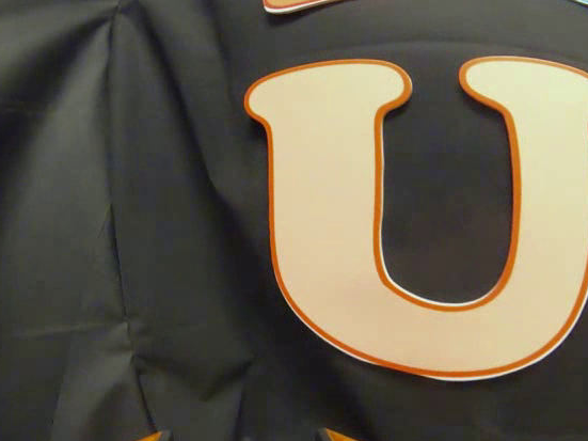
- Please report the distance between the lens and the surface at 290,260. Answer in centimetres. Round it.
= 35
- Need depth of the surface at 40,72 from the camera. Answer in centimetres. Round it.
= 40
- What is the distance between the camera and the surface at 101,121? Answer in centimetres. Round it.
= 49
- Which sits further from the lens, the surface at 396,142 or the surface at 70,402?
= surface at 70,402
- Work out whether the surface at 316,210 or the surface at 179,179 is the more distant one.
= surface at 179,179
